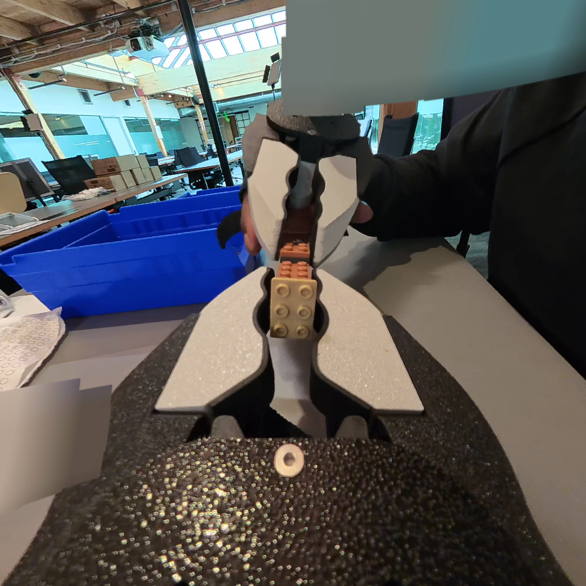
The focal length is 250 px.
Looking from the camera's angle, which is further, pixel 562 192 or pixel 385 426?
pixel 562 192

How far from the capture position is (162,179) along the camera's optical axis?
2.744 meters

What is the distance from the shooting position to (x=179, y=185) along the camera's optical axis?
288.3 centimetres

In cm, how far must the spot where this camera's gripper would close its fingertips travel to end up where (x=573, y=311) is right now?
22.7

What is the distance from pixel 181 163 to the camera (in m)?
4.419

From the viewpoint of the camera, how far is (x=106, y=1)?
4.180 m

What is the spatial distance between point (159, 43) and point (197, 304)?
21.359ft

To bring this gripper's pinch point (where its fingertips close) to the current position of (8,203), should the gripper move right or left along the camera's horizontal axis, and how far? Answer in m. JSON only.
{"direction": "left", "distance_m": 1.642}

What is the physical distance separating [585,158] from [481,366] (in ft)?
0.563

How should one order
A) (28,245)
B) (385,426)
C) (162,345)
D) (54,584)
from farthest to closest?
(28,245) → (162,345) → (385,426) → (54,584)

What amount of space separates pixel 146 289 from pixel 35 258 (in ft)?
0.389

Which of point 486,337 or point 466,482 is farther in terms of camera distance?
point 486,337

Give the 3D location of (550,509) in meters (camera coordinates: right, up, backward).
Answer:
(0.132, -0.112, -0.127)

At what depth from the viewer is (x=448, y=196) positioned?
0.335 m

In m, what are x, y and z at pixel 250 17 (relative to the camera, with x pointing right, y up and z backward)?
(-0.768, 4.976, -4.437)

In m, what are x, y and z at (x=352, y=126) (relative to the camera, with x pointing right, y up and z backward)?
(0.045, 0.126, -0.186)

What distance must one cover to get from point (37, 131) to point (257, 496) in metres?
6.460

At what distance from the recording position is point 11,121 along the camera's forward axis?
4.986 meters

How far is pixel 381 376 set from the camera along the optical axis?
0.070 m

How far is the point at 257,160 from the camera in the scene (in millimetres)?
160

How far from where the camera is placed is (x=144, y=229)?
473 mm

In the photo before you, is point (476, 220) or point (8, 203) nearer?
point (476, 220)

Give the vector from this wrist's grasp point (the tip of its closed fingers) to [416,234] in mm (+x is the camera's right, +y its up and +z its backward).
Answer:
(195, 80, -244)

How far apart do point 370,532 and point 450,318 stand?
0.841 feet

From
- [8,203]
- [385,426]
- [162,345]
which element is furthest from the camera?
[8,203]

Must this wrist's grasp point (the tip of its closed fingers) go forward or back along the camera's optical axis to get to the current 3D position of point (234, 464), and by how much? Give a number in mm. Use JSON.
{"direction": "back", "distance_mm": 94}

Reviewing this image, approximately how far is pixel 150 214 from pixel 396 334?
510 millimetres
